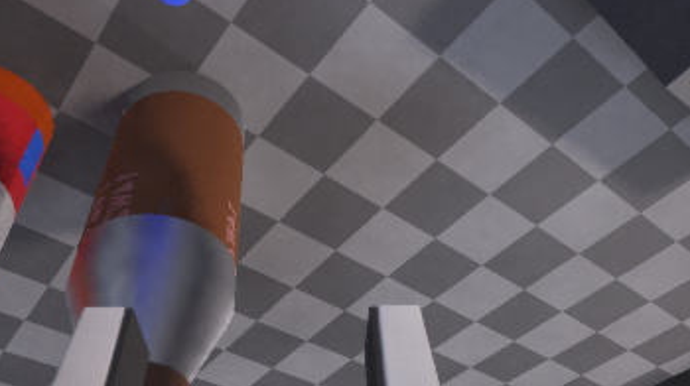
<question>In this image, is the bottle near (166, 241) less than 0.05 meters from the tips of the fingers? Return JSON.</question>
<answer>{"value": false}</answer>
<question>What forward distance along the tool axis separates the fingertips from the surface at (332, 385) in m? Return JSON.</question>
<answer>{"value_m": 0.142}</answer>
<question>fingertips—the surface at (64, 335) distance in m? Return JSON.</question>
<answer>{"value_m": 0.280}</answer>
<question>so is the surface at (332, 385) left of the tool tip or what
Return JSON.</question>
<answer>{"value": false}</answer>
